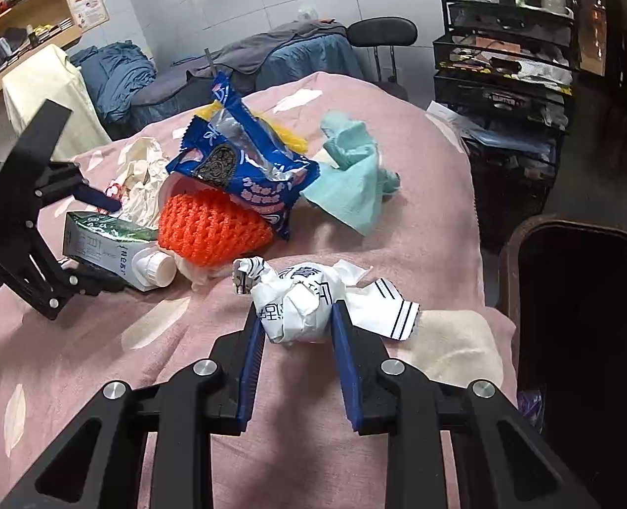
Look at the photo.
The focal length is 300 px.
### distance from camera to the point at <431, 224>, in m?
0.192 meters

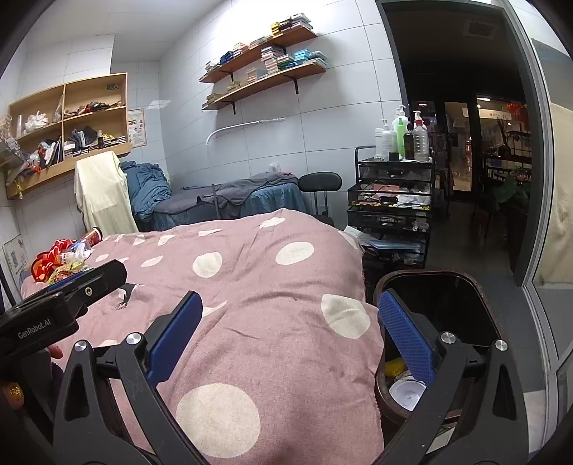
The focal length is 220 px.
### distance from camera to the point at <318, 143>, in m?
1.459 meters

